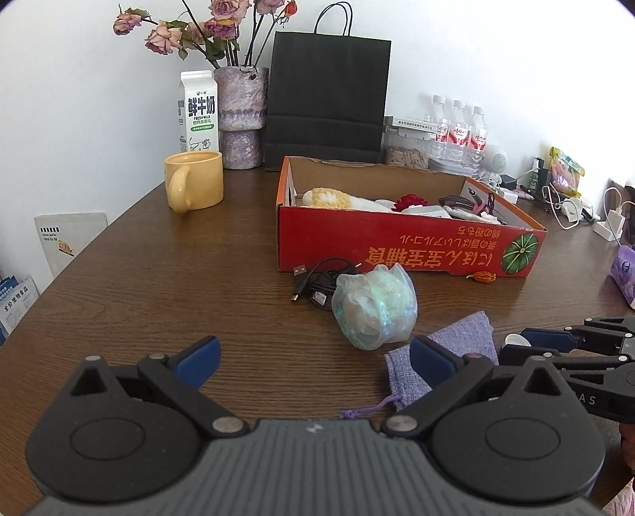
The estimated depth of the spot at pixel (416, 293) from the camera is 28.2cm.
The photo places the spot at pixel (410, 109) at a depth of 66.7cm.
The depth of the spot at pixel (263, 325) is 23.4cm.
